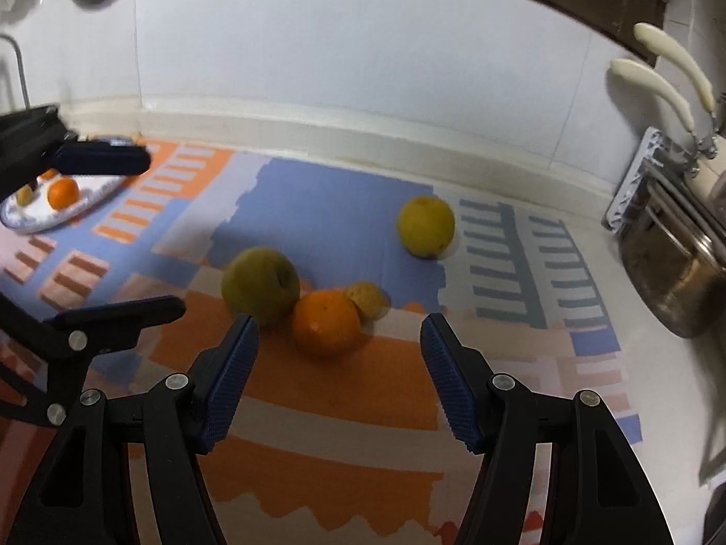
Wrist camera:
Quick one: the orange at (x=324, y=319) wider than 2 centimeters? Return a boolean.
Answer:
True
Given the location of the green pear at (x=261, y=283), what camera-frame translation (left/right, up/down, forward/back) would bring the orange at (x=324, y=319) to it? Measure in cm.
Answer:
3.5 to the left / 1.9 up / 0.2 forward
